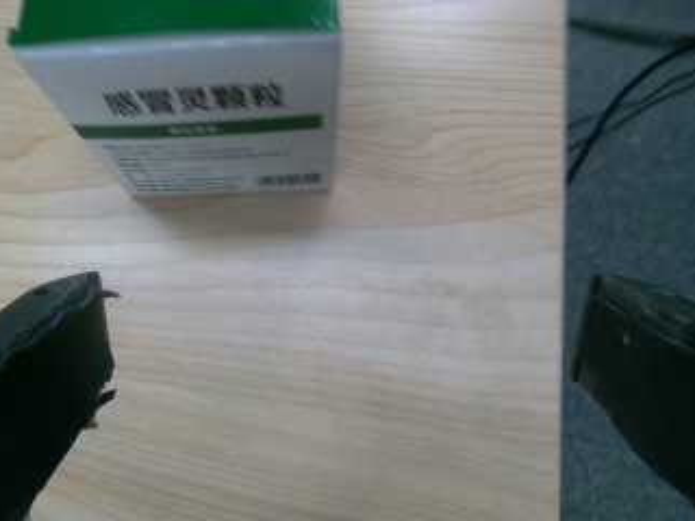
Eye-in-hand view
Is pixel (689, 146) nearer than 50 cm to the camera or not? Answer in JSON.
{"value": false}
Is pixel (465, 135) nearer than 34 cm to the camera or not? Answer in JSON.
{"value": true}
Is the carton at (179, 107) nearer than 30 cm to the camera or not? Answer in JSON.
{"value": true}
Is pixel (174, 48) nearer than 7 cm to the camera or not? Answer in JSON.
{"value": false}
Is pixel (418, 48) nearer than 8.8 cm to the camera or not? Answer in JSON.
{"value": false}
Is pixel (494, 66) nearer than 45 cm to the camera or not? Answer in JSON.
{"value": true}
